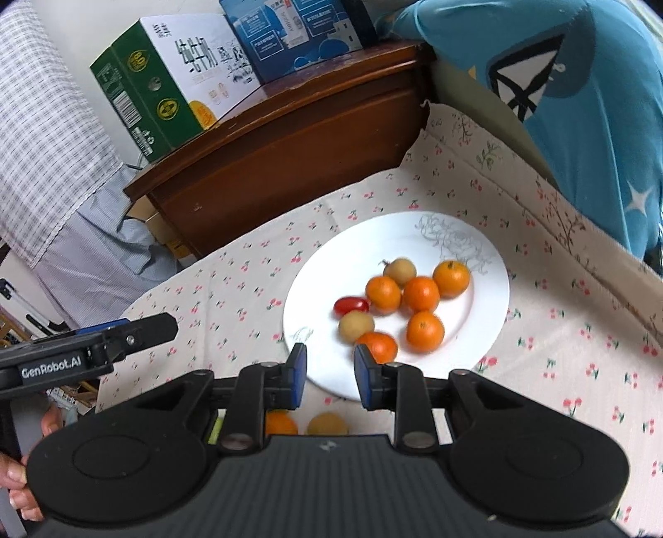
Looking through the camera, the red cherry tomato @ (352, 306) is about 258 millimetres away.
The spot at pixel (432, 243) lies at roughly 291 millimetres from the camera.
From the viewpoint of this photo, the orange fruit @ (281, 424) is 205 millimetres away.
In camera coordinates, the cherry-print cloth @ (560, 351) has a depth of 172 millimetres.
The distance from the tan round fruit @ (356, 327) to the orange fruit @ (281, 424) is 95 millimetres.
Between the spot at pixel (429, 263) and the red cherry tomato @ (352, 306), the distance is 86 millimetres.
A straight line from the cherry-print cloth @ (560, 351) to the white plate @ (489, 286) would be 81 millimetres long.
